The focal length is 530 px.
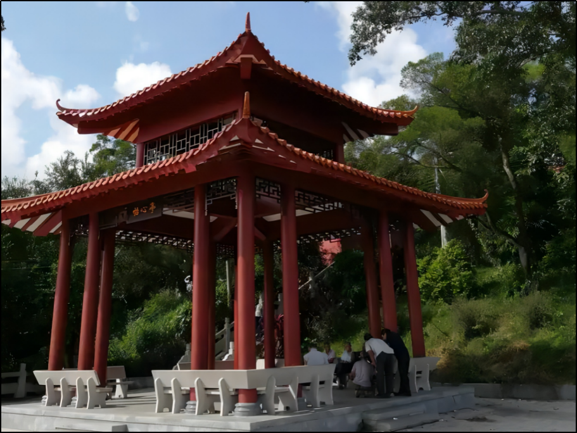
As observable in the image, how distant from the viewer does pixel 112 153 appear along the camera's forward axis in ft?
97.7

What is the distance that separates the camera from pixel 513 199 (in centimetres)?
1816

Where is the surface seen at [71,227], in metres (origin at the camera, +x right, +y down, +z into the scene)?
(-4.27, 0.22, 10.34)

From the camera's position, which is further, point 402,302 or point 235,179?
point 402,302

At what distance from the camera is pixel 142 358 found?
1791 cm

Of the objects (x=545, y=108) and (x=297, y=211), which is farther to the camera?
(x=545, y=108)

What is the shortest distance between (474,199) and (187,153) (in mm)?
6109

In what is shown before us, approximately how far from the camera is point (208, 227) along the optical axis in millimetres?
8258

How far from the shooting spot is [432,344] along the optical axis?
52.6 ft

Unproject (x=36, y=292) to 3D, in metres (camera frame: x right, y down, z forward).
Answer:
(-7.40, 2.22, 15.45)

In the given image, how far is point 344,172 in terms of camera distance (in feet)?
27.0

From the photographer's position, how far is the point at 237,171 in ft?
26.0

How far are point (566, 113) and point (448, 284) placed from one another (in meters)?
7.53

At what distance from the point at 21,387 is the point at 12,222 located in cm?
617

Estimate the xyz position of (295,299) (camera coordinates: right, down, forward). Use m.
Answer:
(0.11, 1.26, 7.99)

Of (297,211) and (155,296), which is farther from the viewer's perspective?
(155,296)

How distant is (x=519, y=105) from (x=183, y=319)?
14.9 meters

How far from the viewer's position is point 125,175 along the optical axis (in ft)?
26.9

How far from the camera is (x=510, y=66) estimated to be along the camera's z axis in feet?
47.2

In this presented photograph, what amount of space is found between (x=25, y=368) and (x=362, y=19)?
13.5 meters

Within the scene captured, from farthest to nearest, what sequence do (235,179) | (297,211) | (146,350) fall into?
(146,350)
(297,211)
(235,179)

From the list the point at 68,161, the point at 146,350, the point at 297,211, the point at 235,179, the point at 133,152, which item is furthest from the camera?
the point at 133,152

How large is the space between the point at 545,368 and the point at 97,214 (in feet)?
33.9
